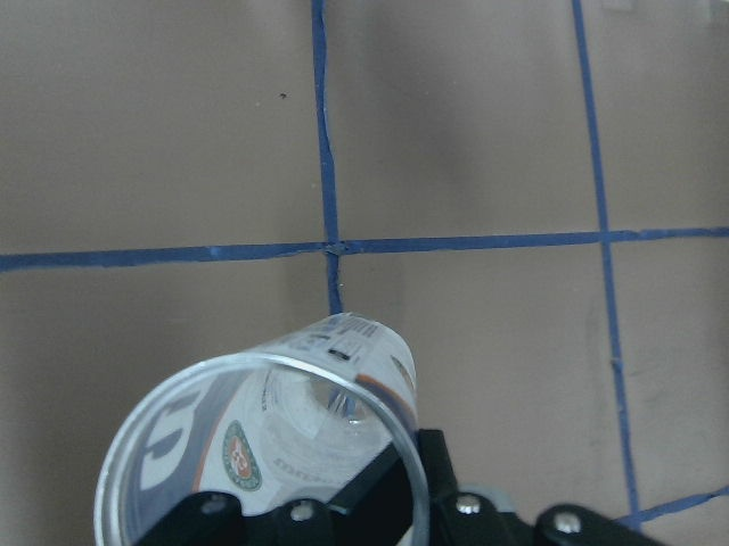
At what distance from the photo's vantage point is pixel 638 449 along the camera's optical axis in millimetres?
479

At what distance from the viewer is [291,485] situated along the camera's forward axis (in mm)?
208

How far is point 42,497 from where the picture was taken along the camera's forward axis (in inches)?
11.68

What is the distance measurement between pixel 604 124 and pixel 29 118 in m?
0.45

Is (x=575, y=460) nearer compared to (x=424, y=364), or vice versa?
(x=424, y=364)

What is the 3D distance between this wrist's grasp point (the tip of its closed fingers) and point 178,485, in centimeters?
7.8

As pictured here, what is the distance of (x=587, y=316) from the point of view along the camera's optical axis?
46.3 cm

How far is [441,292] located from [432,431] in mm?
257

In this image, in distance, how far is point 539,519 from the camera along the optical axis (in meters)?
0.11

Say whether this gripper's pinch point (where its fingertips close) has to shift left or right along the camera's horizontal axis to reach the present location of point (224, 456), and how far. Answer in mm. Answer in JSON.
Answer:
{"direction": "left", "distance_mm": 64}

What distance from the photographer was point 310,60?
372mm

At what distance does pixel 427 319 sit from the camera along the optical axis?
40.0cm

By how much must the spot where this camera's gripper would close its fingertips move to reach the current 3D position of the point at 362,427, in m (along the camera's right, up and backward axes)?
(-0.015, -0.014, -0.087)

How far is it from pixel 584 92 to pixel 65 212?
16.83 inches

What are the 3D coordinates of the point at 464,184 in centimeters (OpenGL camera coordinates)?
(7.7, 7.2, -41.9)

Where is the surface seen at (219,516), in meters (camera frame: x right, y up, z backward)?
(-0.030, -0.049, -0.106)

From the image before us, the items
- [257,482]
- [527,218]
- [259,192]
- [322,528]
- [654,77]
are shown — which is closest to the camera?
[322,528]

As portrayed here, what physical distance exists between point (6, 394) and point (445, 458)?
0.888 ft

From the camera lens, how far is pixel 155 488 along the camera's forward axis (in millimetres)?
169

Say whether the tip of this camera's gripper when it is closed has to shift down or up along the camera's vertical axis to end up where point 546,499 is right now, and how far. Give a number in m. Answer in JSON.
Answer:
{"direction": "down", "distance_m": 0.128}

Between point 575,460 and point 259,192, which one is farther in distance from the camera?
point 575,460

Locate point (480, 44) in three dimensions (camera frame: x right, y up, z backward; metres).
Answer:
(0.092, 0.189, -0.432)

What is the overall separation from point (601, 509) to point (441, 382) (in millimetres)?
199

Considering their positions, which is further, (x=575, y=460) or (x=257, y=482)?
(x=575, y=460)

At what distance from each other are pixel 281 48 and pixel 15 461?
0.30 meters

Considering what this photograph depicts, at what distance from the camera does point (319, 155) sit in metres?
0.37

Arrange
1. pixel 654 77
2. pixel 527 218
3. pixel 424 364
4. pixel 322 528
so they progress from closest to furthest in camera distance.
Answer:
pixel 322 528 < pixel 424 364 < pixel 527 218 < pixel 654 77
